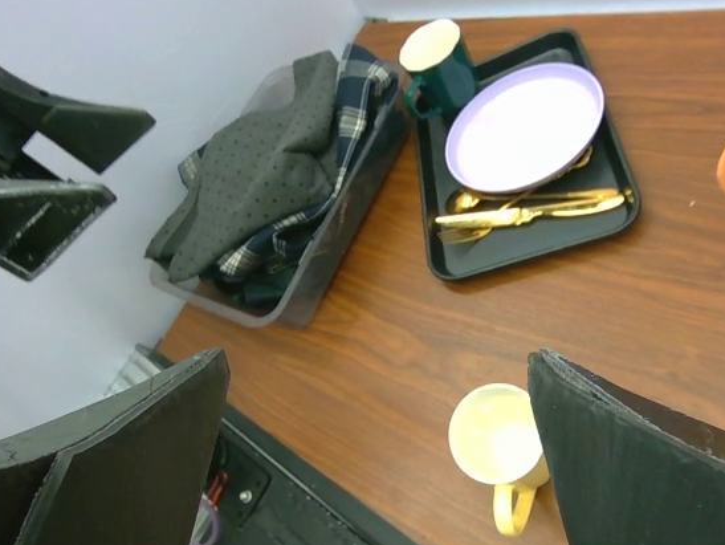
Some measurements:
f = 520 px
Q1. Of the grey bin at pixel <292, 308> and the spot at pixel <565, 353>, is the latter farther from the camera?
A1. no

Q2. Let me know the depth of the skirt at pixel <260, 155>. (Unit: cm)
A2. 71.0 centimetres

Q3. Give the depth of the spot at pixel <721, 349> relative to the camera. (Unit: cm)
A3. 44.9 centimetres

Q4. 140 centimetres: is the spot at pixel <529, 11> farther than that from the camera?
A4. no

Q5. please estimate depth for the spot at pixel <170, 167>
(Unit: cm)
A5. 83.7 centimetres

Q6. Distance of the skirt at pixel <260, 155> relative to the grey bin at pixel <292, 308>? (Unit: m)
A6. 0.215 metres

